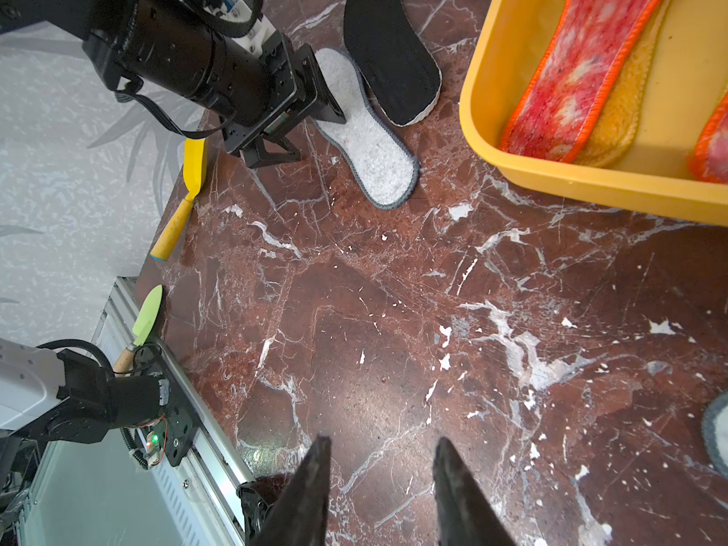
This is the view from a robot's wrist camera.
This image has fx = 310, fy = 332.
Depth reading at point <410, 413>?
=> About 262 mm.
At what distance from the camera does the yellow scraper @ <194, 187> appear?
=> 530 mm, roughly.
camera to point <629, 37> distance pls
=> Somewhere near 198 mm.
the yellow-orange insole @ <618, 122> vs the grey felt insole @ <372, 152>, which is further away
=> The grey felt insole lies farther out.
What distance separates the yellow storage box @ <614, 193> from the camera?
=> 162 mm from the camera.
How far is point <68, 110> from where the picture was taken?
=> Roughly 528 mm from the viewpoint.
How far off is the yellow storage box @ <614, 193> from the yellow scraper @ <194, 187>?
=> 567 mm or so.
